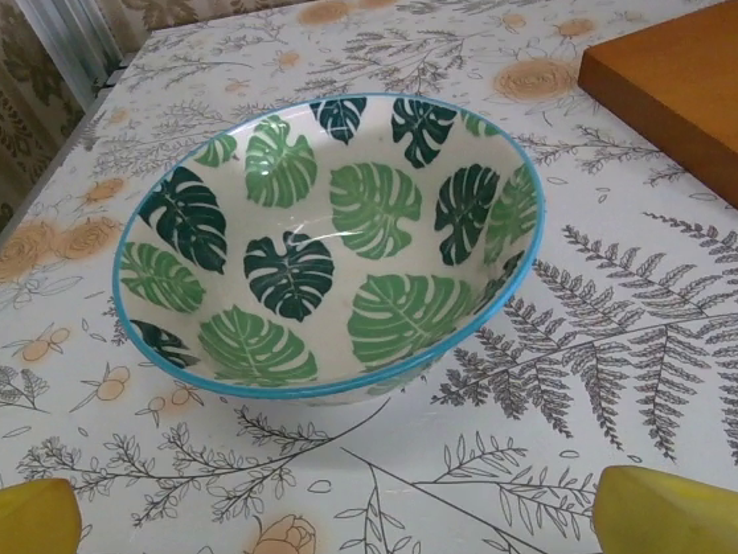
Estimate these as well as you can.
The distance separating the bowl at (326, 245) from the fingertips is 123 millimeters.
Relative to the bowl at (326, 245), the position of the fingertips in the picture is lower.
